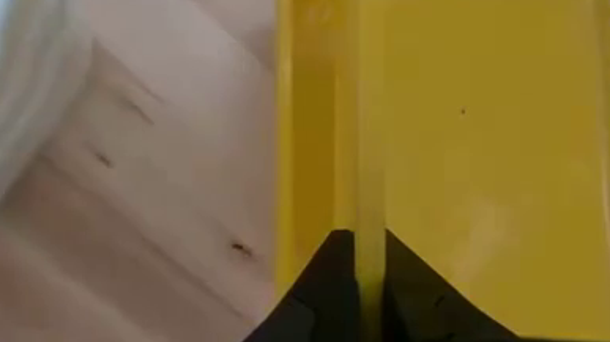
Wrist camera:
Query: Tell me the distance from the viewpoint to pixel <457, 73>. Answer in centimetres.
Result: 21.1
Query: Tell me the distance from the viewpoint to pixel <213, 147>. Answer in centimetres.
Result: 23.7
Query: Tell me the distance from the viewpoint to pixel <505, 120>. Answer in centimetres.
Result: 21.5
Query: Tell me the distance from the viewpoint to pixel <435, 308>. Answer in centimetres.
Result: 6.9
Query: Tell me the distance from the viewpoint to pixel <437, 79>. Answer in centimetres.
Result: 20.9
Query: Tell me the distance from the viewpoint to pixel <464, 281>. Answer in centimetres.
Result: 20.3
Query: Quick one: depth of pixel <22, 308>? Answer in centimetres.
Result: 22.1
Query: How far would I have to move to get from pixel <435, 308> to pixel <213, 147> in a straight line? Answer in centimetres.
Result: 18.1
